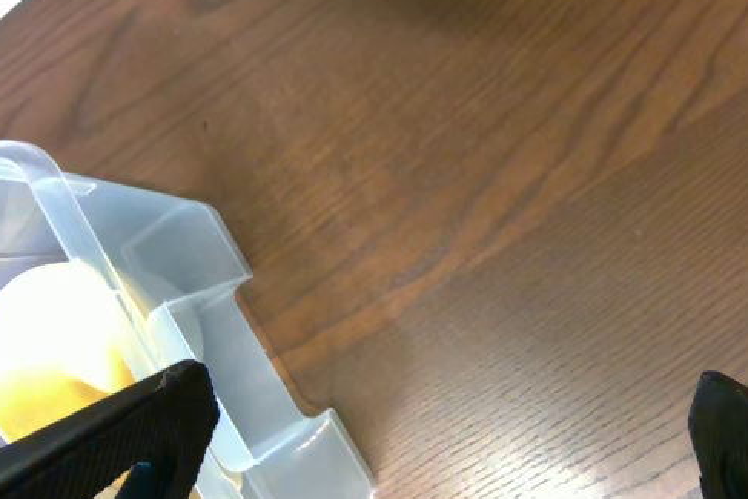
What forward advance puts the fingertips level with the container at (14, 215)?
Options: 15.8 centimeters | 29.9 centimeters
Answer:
15.8 centimeters
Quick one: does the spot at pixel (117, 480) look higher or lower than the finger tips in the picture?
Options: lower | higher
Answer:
lower
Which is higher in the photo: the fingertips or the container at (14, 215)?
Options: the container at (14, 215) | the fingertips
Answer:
the container at (14, 215)
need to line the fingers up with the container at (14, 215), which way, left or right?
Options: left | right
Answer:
left
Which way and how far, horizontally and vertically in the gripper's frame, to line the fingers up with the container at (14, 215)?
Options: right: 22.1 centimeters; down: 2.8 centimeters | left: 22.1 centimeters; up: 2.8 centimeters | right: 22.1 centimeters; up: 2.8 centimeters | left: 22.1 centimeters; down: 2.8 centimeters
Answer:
left: 22.1 centimeters; down: 2.8 centimeters
